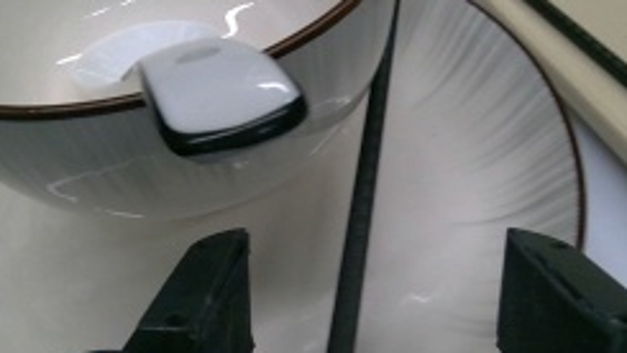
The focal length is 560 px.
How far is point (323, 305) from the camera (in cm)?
14.0
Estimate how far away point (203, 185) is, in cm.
10.9
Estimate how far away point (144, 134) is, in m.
0.092
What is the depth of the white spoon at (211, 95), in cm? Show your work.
Real span ≈ 1.7 cm
Edge pixels: (152, 112), (287, 74)
Span in the image = sqrt((287 - 152)^2 + (112 - 74)^2) = 140 px
Distance = focal length * real span / span in the image = 560 * 1.7 / 140 = 6.8 cm
